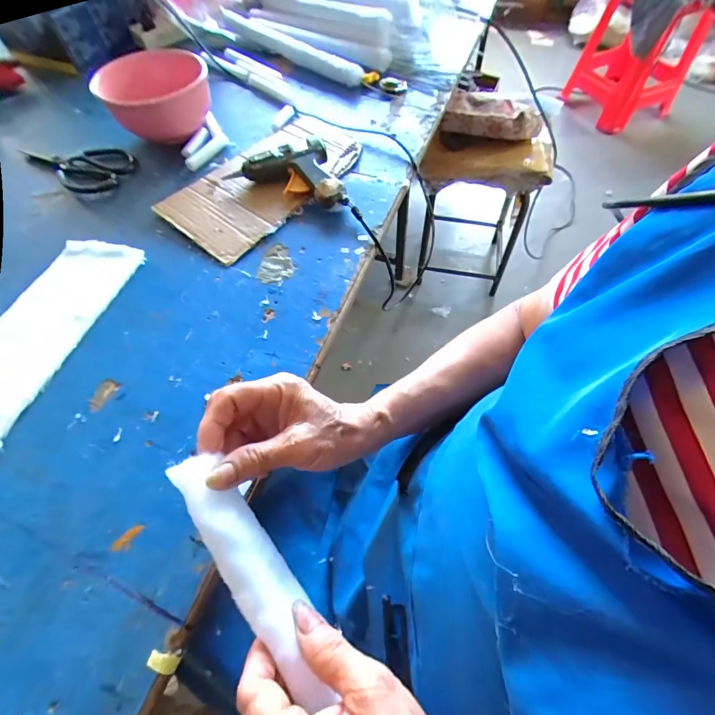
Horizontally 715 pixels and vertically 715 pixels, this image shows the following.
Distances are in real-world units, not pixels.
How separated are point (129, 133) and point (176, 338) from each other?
366 millimetres

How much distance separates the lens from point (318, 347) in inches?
14.18

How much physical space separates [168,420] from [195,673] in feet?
0.733

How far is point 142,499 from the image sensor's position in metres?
0.294

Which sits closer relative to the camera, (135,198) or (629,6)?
(135,198)

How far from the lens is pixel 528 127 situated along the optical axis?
778 mm

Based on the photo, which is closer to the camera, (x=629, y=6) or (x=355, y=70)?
(x=355, y=70)

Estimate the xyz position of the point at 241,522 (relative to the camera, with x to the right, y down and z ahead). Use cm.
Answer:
(-7.0, 9.9, 22.1)

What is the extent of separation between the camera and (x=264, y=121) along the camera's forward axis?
22.75 inches

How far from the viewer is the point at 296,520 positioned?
1.343ft

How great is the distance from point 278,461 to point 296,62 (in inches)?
29.16

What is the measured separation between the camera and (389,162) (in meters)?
0.509

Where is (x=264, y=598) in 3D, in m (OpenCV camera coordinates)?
(-0.053, 0.137, 0.208)

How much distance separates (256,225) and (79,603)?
0.385m

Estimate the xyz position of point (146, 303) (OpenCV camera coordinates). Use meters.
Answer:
(-0.230, -0.059, 0.401)

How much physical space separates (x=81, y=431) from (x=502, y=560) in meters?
0.352

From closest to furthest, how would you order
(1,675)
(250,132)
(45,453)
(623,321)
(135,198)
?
(623,321), (1,675), (45,453), (135,198), (250,132)

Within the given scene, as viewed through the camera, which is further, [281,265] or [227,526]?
[281,265]

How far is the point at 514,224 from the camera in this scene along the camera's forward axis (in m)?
0.986

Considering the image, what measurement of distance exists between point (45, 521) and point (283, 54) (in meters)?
0.790

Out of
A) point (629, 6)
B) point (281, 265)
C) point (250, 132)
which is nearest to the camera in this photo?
point (281, 265)

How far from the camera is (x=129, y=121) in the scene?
1.627ft

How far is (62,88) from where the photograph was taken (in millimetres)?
654
